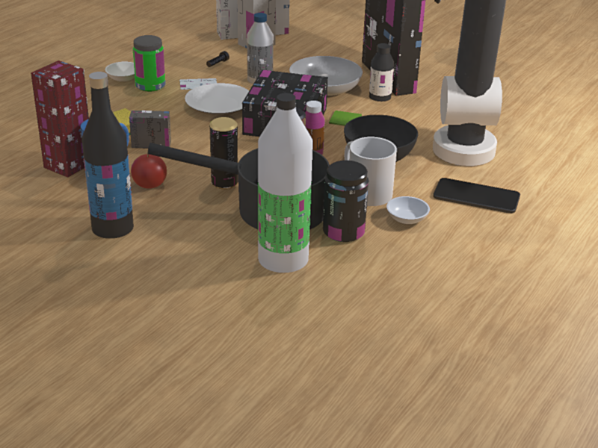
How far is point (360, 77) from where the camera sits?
2262mm

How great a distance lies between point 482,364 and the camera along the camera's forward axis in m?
1.50

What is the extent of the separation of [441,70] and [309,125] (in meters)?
0.56

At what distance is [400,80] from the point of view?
2262 mm

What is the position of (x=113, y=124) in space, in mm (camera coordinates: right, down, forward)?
(-314, -169, 1664)

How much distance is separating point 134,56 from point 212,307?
852 millimetres

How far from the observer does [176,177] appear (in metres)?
1.95

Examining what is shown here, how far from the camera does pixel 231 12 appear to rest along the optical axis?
250.8cm

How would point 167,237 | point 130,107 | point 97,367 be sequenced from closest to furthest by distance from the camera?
point 97,367 < point 167,237 < point 130,107

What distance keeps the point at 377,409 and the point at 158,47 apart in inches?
44.76

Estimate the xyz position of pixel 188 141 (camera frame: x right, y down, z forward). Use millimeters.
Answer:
(-233, -174, 2073)

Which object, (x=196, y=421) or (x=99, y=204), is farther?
(x=99, y=204)

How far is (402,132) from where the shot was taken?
6.737 feet

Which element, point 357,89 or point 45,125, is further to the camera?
point 357,89

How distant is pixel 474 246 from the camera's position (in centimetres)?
176.6

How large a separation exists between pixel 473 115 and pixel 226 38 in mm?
833

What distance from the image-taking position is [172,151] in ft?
5.90

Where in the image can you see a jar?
(149,63)
